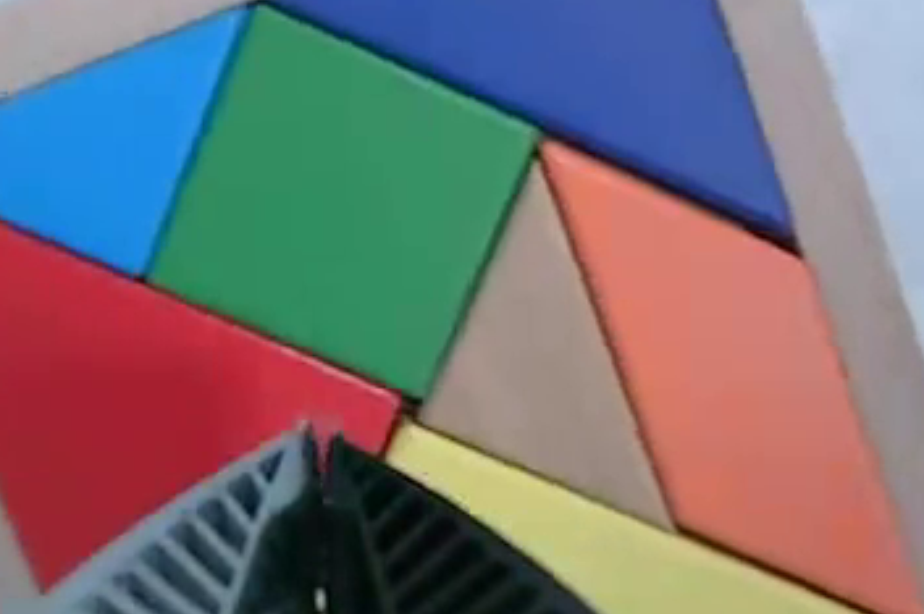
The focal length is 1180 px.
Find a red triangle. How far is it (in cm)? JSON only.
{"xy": [103, 394], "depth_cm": 13.8}
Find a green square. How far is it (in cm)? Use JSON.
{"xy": [347, 190], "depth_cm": 13.5}
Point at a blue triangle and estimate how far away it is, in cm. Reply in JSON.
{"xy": [563, 6], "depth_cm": 13.4}
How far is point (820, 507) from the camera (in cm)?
14.1
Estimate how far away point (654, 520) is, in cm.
14.1
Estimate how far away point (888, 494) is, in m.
0.142
